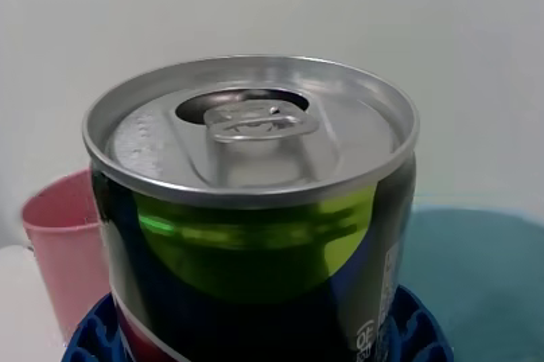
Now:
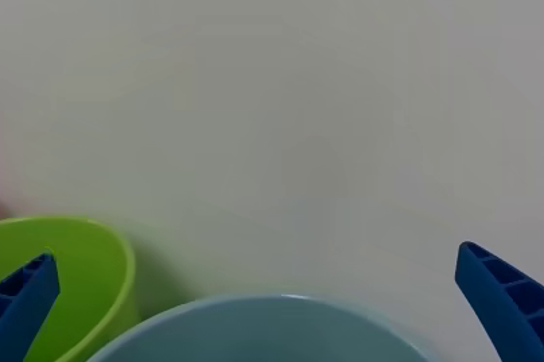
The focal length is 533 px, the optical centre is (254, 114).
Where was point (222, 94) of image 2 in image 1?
[391, 75]
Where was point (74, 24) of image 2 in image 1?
[275, 35]
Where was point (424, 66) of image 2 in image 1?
[541, 43]
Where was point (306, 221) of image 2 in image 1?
[455, 163]
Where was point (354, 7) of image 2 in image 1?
[490, 7]
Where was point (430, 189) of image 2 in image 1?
out of view
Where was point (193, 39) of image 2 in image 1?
[369, 38]
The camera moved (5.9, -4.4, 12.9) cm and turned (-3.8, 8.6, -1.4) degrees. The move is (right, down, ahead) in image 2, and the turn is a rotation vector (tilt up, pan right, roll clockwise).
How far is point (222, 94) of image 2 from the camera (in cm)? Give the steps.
In image 1: (391, 75)
Lens distortion: small
Without the rotation = (391, 75) rotated by (3.8, -8.6, 1.4) degrees = (310, 43)
Shift in x = 310 - 222 = 88 px
Pixels from centre = 310 - 254 = 56 px
Depth = (focal length * move right - pixels from centre * move ahead) / shift = (533 * 5.9 - 56 * 12.9) / 88 = (3144.7 - 722.4) / 88 = 2422.3 / 88 = 27.5 cm
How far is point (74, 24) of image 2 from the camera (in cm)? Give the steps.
In image 1: (275, 35)
Lens distortion: small
Without the rotation = (275, 35) rotated by (3.8, -8.6, 1.4) degrees = (197, -3)
Shift in x = 197 - 74 = 123 px
Pixels from centre = 197 - 254 = -57 px
Depth = (focal length * move right - pixels from centre * move ahead) / shift = (533 * 5.9 - (-57) * 12.9) / 123 = (3144.7 - (-735.3)) / 123 = 3880 / 123 = 31.5 cm
